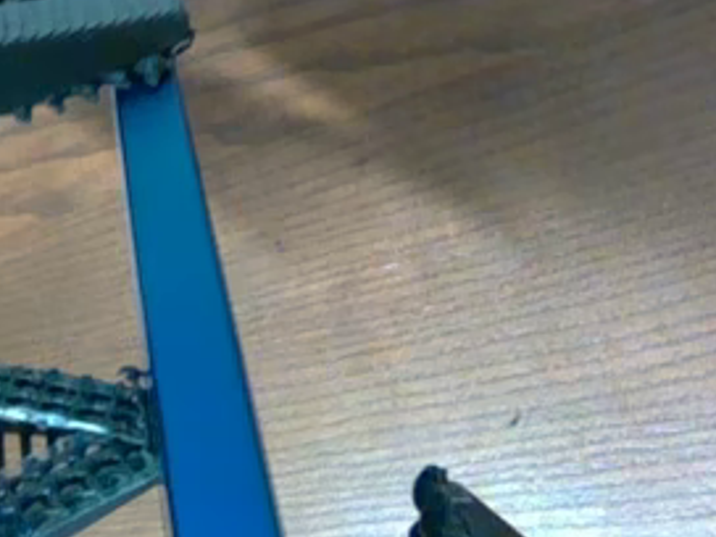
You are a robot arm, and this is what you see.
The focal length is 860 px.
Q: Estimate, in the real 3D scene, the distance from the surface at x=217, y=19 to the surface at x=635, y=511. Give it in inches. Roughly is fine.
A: 8in or so.
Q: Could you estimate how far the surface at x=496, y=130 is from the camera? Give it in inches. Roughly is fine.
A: About 11in from the camera.
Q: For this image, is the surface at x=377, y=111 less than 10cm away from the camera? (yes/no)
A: no
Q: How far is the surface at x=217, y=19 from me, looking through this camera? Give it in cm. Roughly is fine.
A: 30cm from the camera.
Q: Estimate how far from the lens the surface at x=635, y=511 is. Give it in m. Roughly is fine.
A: Looks like 0.25m.
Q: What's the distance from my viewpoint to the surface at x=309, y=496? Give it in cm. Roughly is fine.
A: Roughly 28cm from the viewpoint.
